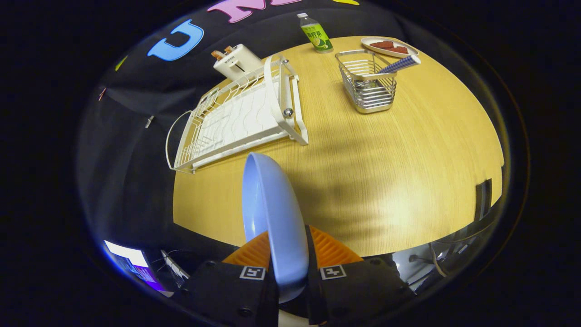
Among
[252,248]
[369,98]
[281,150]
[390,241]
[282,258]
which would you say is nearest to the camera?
[282,258]

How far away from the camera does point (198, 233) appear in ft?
1.085

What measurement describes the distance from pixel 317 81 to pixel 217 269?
0.406 metres

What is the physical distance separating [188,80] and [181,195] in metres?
0.708

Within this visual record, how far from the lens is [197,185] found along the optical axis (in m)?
0.378

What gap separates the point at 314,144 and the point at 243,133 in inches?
7.25

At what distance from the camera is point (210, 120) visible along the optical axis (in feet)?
1.426

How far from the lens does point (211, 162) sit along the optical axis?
1.216ft

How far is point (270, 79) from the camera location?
0.160m

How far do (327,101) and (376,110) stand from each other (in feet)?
0.347

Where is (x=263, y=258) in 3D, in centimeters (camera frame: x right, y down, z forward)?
(-2.1, 6.7, 8.0)

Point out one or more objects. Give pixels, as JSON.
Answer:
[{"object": "basket", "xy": [369, 86]}]

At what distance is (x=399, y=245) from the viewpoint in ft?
0.473

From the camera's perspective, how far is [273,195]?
0.095m

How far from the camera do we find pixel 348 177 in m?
0.211

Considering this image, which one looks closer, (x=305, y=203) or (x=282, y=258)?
(x=282, y=258)

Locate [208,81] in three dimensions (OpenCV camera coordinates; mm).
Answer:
(-486, -563, 585)

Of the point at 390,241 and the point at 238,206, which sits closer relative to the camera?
the point at 390,241
